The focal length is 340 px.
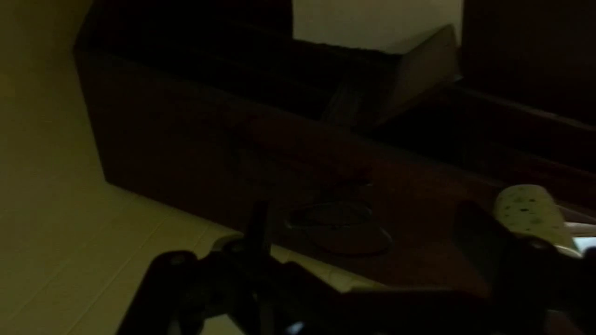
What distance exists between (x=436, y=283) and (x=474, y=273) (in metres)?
0.065

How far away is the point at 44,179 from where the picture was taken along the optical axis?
67.0cm

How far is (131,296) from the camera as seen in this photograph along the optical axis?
524 mm

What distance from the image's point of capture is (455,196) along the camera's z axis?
1.484 feet

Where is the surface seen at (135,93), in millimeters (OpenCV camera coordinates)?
(-237, -110, 493)

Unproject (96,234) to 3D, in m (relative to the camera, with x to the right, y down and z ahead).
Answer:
(-0.354, 0.114, 0.596)

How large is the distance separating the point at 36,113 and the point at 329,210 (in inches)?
28.37

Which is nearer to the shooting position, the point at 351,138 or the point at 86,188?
the point at 351,138

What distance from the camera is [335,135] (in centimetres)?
44.9

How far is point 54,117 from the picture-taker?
2.660 feet

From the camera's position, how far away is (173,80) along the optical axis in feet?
1.521

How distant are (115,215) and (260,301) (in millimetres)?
628

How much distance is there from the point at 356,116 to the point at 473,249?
1.209 ft

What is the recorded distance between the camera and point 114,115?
546 millimetres

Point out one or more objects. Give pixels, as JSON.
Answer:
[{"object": "cable", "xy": [332, 226]}]

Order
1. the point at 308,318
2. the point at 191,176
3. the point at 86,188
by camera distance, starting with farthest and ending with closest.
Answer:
the point at 86,188, the point at 191,176, the point at 308,318

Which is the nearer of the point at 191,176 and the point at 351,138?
the point at 351,138

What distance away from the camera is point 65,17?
2.630ft
